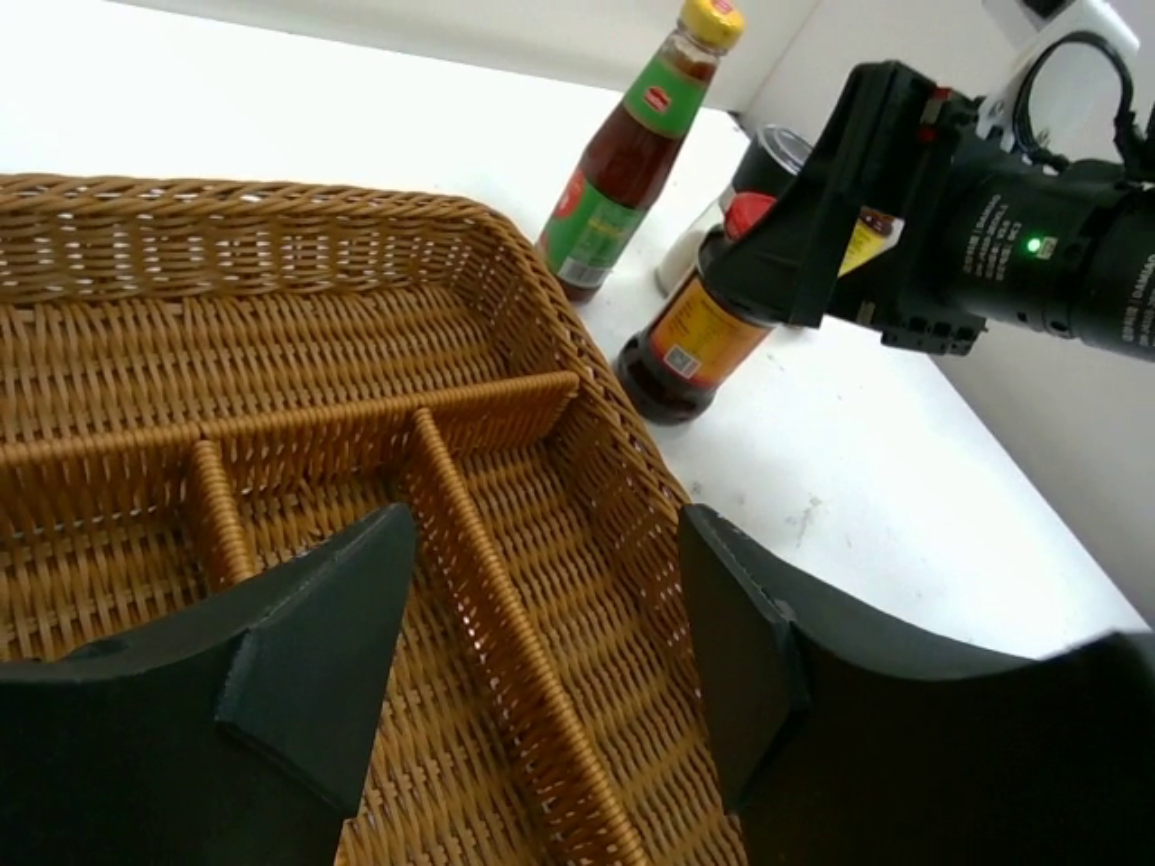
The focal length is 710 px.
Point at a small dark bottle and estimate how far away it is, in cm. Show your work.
Location: (672, 368)
Opposite edges: (681, 287), (756, 343)
Size in pixels = sqrt((756 - 681)^2 + (343 - 287)^2) = 94 px
True size ≈ 5.2 cm
Distance from the camera = focal length * true size / size in pixels = 710 * 5.2 / 94 = 39.3 cm
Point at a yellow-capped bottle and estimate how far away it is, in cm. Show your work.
Location: (619, 175)
Opposite edges: (601, 125), (672, 162)
Size in pixels = sqrt((672 - 601)^2 + (162 - 125)^2) = 80 px
True size ≈ 4.5 cm
Distance from the camera = focal length * true size / size in pixels = 710 * 4.5 / 80 = 39.9 cm
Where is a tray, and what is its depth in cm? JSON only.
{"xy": [242, 365], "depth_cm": 32.5}
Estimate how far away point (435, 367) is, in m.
0.38
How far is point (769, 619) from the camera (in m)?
0.09
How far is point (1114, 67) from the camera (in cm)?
27.0
